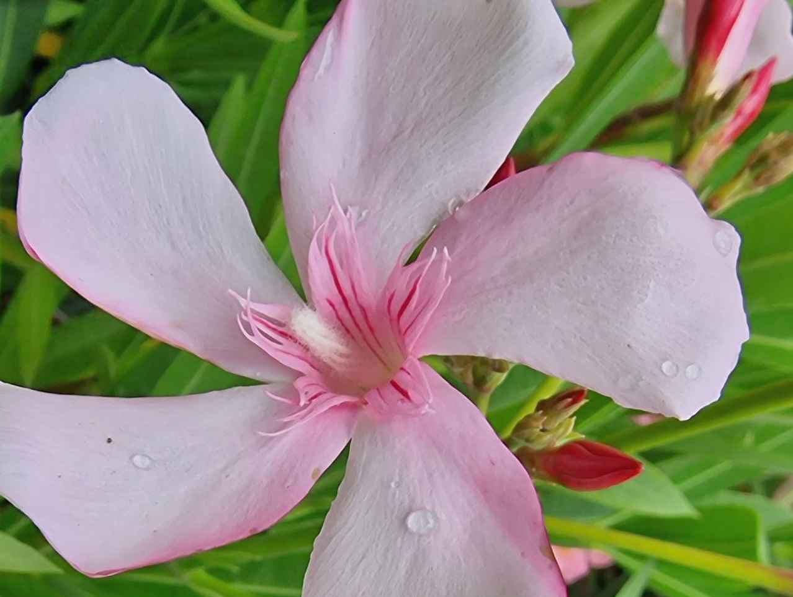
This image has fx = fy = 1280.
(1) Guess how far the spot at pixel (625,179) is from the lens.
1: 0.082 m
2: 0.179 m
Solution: 1
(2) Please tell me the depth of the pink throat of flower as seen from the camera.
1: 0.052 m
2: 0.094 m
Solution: 2
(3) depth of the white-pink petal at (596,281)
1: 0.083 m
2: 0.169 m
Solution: 1
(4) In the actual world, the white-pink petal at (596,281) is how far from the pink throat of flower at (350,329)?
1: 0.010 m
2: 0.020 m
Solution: 2
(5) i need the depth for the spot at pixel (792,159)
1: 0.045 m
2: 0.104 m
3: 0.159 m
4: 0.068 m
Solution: 2
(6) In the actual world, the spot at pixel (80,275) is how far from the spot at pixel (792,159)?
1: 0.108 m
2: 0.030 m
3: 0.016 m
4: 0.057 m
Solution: 4
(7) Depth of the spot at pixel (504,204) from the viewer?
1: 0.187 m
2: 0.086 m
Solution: 2
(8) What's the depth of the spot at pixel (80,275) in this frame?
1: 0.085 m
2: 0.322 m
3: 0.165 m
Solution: 1
